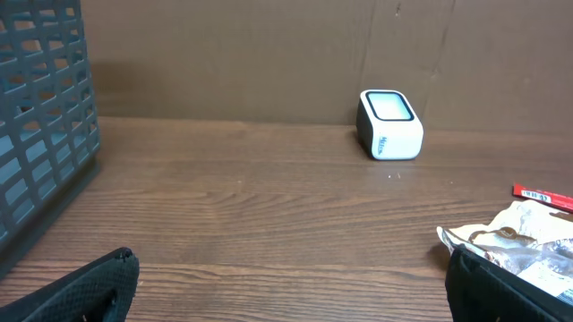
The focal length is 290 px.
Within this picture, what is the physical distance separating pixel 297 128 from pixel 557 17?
0.52 m

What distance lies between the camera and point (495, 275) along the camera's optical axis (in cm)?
7.5

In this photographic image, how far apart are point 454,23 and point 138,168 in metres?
0.62

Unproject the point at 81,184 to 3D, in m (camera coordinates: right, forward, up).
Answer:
(-0.285, 0.398, -0.031)

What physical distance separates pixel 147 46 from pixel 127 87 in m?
0.11

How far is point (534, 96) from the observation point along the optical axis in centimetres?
60.9

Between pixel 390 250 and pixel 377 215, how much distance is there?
6.2 cm

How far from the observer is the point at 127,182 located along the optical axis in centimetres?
42.2

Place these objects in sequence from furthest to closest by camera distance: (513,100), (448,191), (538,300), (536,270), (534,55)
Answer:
(513,100) > (534,55) > (448,191) > (536,270) > (538,300)

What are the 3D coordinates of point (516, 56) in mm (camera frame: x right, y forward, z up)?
(452, 570, 210)

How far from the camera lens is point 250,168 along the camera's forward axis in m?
0.47

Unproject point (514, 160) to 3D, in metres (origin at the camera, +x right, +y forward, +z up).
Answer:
(0.420, 0.534, 0.003)

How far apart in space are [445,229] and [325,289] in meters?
0.17

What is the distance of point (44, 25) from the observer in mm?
287

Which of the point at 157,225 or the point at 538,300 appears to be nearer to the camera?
the point at 538,300

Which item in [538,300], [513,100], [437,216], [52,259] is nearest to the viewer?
[538,300]

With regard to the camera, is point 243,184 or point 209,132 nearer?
point 243,184

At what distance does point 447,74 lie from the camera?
23.29 inches

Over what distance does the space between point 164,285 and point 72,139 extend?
211 mm

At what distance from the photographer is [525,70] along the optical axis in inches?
22.96

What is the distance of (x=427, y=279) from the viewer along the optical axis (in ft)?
0.98

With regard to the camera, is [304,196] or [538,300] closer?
[538,300]

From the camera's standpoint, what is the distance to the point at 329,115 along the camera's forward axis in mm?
643
